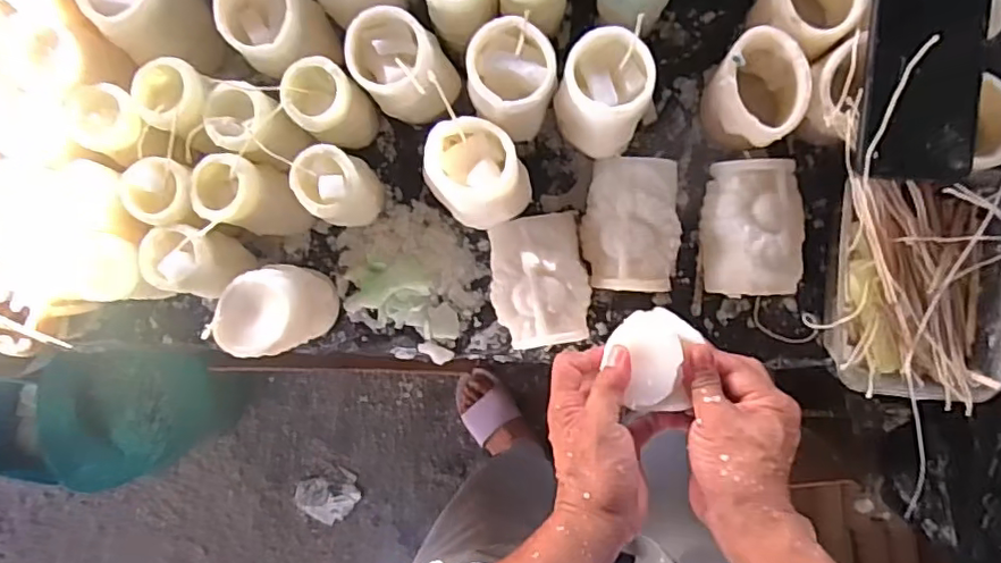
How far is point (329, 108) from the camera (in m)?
0.481
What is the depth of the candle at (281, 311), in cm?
51.7
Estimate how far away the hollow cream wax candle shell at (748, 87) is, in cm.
49.9
